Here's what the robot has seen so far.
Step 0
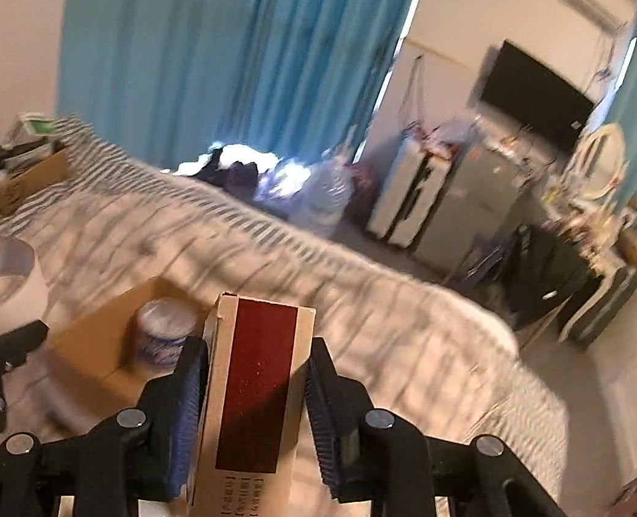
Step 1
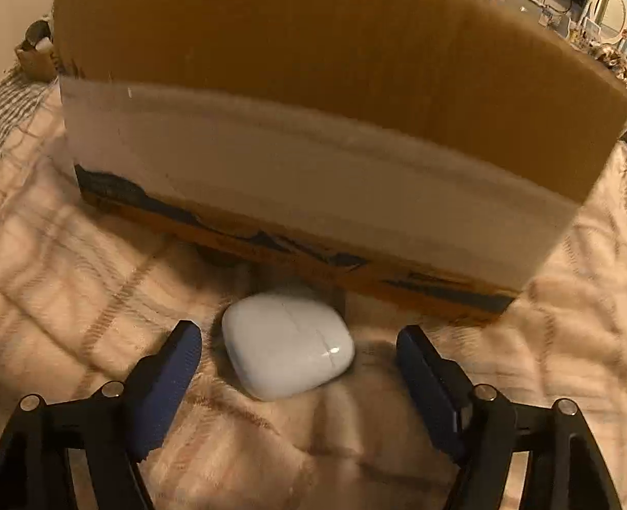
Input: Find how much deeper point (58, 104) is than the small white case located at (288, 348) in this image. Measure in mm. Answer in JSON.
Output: {"estimate_mm": 168}
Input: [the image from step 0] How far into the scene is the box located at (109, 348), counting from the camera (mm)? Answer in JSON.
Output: {"estimate_mm": 350}
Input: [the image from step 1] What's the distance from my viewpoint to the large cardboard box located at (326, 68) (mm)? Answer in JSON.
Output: {"estimate_mm": 64}
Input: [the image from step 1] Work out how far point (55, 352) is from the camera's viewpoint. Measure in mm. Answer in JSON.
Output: {"estimate_mm": 90}
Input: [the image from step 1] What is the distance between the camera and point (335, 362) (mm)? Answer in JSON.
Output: {"estimate_mm": 111}
